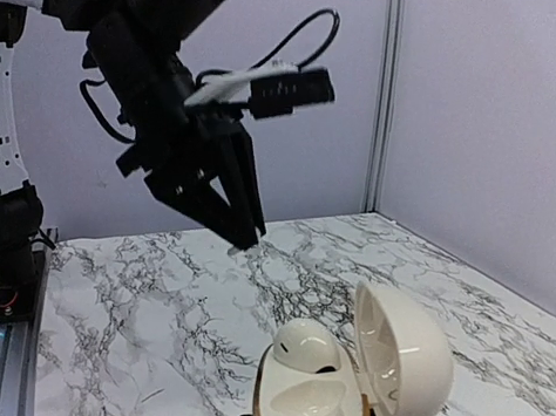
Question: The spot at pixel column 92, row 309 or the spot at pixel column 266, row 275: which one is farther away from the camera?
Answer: The spot at pixel column 266, row 275.

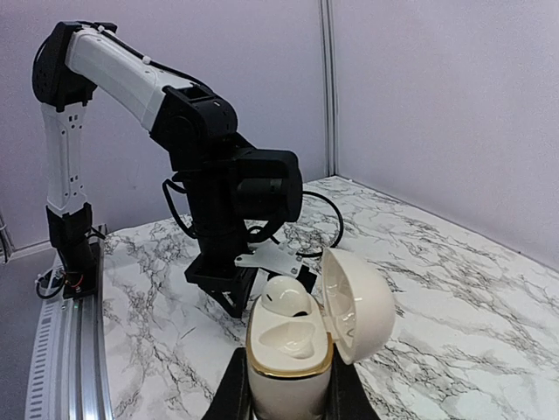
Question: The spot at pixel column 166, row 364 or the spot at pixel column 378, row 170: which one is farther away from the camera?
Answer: The spot at pixel column 378, row 170.

